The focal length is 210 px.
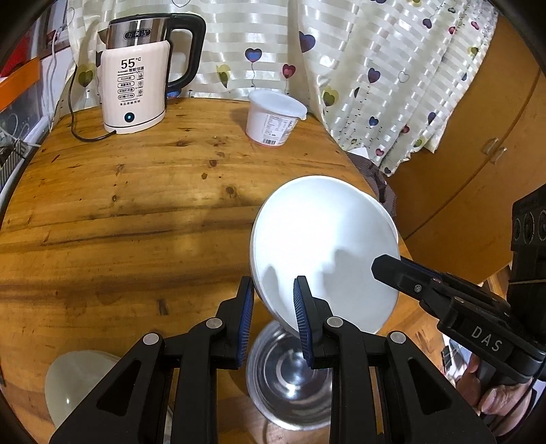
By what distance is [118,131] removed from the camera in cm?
29.5

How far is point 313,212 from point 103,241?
0.242 meters

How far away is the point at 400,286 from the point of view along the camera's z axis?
11.5 centimetres

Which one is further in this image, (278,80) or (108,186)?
(278,80)

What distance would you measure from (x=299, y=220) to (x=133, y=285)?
18.6cm

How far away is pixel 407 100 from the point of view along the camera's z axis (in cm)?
59.8

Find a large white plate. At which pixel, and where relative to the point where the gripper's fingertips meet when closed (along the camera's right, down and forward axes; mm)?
(321, 246), offset (39, -21, 28)

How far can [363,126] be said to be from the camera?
78.7 cm

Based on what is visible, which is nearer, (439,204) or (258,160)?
(258,160)

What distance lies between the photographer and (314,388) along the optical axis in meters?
0.180

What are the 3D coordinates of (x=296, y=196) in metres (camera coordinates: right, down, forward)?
(0.017, -0.022, 0.141)

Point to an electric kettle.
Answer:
(137, 89)

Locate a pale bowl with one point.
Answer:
(75,379)

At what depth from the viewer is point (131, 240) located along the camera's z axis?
212 mm

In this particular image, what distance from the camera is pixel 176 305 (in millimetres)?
193

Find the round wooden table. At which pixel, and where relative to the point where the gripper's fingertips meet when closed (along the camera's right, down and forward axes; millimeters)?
[119, 212], offset (-200, -57, 94)

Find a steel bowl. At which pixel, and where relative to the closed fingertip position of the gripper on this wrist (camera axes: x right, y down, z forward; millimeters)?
(287,383), offset (17, 127, 47)

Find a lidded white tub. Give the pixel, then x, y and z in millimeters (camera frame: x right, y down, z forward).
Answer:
(273, 120), at (4, -196, 341)

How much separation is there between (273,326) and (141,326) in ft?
0.444

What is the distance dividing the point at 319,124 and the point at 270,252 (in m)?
0.560

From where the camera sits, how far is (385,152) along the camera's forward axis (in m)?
0.841

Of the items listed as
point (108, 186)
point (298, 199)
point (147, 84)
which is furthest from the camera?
point (147, 84)

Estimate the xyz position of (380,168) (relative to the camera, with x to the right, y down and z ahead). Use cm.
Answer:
(54.9, -30.2, 92.2)
